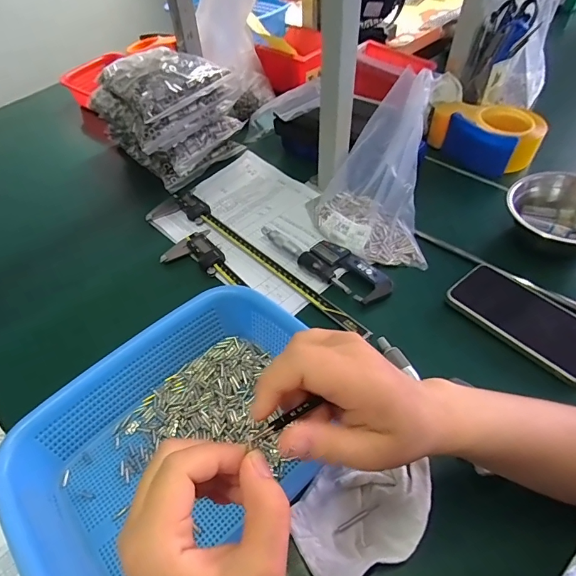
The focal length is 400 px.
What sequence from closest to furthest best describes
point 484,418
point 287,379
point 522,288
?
point 287,379 < point 484,418 < point 522,288

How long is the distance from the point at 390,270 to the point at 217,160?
0.348 metres

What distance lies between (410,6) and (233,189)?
31.23 inches

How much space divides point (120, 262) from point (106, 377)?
79.7 centimetres

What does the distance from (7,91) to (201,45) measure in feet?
6.214

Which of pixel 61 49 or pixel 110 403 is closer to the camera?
pixel 110 403

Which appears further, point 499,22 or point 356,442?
point 499,22

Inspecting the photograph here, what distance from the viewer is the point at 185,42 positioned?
655 mm

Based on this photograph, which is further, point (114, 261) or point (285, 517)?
point (114, 261)

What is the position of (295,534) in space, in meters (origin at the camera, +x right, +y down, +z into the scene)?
(0.005, 0.201, 0.310)

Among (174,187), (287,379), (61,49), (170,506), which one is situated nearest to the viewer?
(170,506)

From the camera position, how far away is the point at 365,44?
2.541 ft

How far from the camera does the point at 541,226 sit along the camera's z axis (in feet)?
1.695

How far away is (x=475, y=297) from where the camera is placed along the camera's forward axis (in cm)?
45.7

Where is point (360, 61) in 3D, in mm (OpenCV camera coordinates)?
(118, -380, 736)

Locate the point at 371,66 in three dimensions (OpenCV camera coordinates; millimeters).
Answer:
(135, -367, 728)

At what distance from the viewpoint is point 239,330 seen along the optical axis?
0.446 m

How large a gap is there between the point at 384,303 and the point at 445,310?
67mm

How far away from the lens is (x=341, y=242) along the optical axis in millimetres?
540

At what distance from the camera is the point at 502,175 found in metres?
0.618

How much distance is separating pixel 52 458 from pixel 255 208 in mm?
416

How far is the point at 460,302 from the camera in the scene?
1.511 ft

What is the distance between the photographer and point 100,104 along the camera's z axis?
0.657 meters
